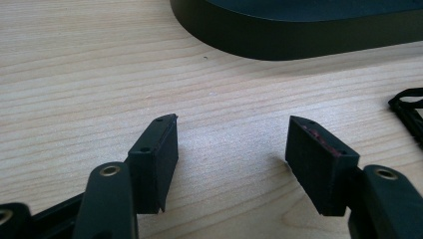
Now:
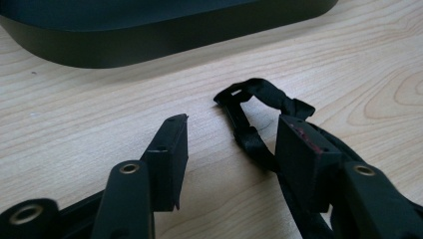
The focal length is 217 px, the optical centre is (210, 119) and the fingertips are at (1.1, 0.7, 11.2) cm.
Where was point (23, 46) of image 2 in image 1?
[192, 33]
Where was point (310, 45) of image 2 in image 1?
out of view
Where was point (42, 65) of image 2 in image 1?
[211, 51]
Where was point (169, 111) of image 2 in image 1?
[338, 107]
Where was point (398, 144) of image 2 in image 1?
out of view
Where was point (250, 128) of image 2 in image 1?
out of view
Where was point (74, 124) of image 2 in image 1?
[250, 108]
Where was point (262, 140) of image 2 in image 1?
out of view
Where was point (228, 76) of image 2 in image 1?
[392, 81]
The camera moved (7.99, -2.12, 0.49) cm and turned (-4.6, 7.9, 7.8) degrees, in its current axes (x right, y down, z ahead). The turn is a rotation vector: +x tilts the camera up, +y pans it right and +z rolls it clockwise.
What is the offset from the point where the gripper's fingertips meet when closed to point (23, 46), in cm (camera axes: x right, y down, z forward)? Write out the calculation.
Same point in image 1: (192, 33)
Lens distortion: small
Corrected for the turn = (192, 33) rotated by (4.6, -7.9, -7.8) degrees = (147, 15)
Disparity in x = 147 - 23 = 124 px
Pixels from centre = 147 - 210 = -63 px
Depth = (focal length * move right - pixels from centre * move ahead) / disparity = (217 * 7.99 - (-63) * 0.49) / 124 = (1733.83 - (-30.87)) / 124 = 1764.7 / 124 = 14.2 cm
Right of the camera ≈ -12.4 cm
Down from the camera ≈ -4.8 cm
From the fingertips = (right, down, depth) - fingertips = (-12.4, -4.8, 14.2) - (1.1, 0.7, 11.2) = (-13.5, -5.5, 3.0) cm
Between the fingers? no
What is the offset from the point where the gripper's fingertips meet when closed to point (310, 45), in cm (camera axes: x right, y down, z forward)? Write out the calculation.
Same point in image 1: out of view, so can't triangulate
Depth by eye ≈ 16.7 cm
Right of the camera = (x - centre x) * depth / focal length = (310 - 210) * 16.7 / 217 = 7.7 cm
Down from the camera = (y - centre y) * depth / focal length = (45 - 119) * 16.7 / 217 = -5.7 cm
From the fingertips = (right, down, depth) - fingertips = (7.7, -5.7, 16.7) - (1.1, 0.7, 11.2) = (6.6, -6.4, 5.5) cm
Between the fingers? no
